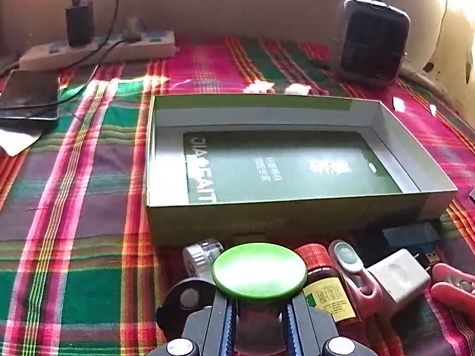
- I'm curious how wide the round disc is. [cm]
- Maybe 3.2 cm.
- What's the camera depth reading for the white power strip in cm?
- I'd estimate 43.4 cm.
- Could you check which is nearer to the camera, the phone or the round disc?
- I'd say the round disc.
